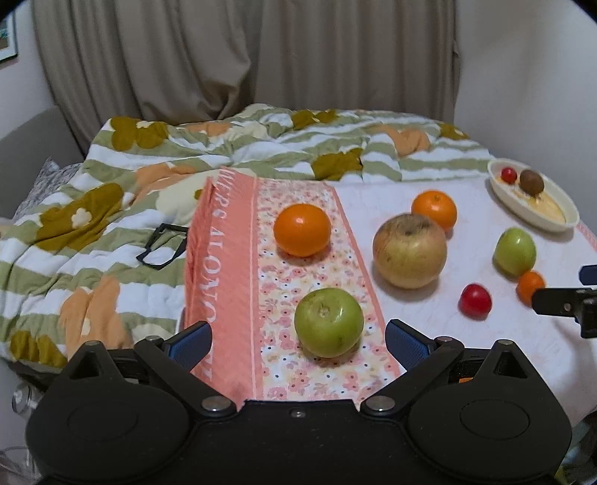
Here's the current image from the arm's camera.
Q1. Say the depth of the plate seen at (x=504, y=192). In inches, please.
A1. about 12.9 inches

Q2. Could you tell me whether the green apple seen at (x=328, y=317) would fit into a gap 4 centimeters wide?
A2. no

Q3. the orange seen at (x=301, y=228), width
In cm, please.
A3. about 5.8 centimeters

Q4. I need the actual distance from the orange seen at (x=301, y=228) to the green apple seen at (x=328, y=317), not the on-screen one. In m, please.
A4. about 0.108 meters

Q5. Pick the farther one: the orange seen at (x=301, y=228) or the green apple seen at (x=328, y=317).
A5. the orange

